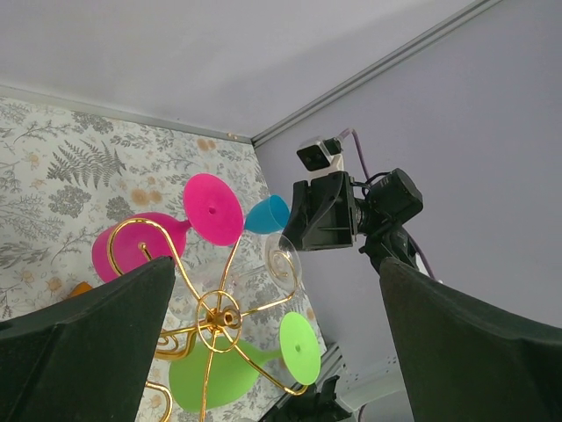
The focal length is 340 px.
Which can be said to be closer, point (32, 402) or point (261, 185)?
point (32, 402)

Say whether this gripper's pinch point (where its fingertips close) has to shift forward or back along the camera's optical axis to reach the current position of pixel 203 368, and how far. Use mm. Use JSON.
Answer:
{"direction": "forward", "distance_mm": 247}

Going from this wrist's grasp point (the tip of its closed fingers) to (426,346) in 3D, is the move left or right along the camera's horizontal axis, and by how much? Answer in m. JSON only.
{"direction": "right", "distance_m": 0.046}

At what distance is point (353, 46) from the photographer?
2.793 feet

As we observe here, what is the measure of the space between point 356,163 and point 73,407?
3.363ft

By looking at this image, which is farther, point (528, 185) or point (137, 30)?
point (528, 185)

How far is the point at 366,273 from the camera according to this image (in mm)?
1058

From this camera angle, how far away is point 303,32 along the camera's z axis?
2.382ft

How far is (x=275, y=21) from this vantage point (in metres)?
0.660

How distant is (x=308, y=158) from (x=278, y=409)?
61.5cm

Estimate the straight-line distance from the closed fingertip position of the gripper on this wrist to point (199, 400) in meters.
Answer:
0.331

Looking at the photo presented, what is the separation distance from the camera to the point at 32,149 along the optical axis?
0.557 m

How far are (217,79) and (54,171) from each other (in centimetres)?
39.3

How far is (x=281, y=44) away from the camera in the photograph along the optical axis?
73.5 cm

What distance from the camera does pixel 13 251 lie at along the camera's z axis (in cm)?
48.3

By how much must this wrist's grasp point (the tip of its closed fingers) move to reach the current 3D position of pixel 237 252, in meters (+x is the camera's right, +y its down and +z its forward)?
(-0.115, 0.078, 0.738)

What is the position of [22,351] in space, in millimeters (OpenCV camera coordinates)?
(-48, 25, 62)

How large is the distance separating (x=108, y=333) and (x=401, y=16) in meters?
0.926

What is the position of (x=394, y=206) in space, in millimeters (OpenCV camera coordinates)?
(161, -13, 495)

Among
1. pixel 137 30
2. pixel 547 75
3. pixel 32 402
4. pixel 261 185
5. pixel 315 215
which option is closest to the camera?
pixel 32 402

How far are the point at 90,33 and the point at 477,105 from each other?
2.876 ft

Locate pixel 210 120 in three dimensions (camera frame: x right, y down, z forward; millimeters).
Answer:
(-207, -266, 962)

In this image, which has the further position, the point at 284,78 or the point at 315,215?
the point at 284,78

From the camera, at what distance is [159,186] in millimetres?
751

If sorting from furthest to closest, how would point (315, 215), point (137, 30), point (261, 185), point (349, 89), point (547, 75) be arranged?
point (261, 185) > point (349, 89) > point (547, 75) > point (137, 30) > point (315, 215)

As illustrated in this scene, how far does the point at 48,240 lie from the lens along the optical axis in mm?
526
